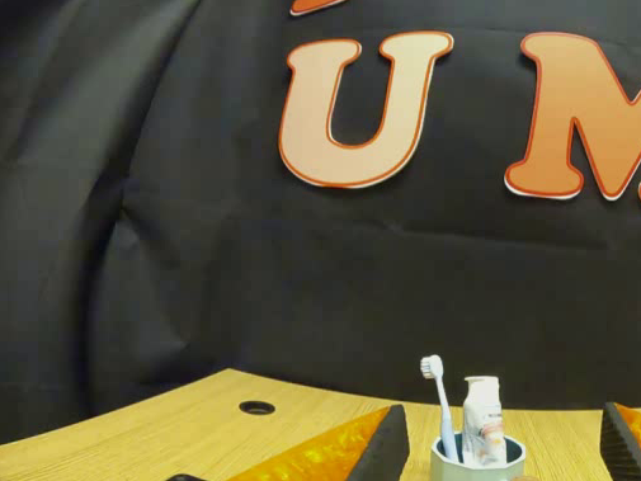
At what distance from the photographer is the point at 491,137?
0.57 metres

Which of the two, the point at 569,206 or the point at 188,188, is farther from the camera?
the point at 188,188

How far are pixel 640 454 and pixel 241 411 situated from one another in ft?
1.96

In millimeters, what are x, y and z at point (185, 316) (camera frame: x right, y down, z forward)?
(-285, 162, 781)

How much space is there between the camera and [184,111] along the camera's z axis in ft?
2.52

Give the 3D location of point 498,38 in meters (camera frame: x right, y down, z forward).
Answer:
(0.265, -0.399, 0.570)

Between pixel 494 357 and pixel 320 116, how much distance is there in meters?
0.55

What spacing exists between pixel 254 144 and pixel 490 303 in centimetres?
53.9

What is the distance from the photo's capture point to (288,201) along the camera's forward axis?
724mm

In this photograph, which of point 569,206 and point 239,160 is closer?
point 569,206

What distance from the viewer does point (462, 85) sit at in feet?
1.95

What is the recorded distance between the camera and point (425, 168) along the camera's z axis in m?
0.62

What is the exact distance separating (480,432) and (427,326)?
35.0cm

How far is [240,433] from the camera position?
0.50 metres

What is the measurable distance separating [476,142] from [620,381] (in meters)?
0.51

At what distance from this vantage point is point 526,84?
54.8 centimetres

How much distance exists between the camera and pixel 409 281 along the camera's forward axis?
0.63 m

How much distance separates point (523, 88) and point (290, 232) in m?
0.48

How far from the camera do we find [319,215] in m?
0.70

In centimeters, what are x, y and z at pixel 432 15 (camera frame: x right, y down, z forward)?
(15.7, -46.6, 62.4)

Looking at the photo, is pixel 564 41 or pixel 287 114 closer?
pixel 564 41
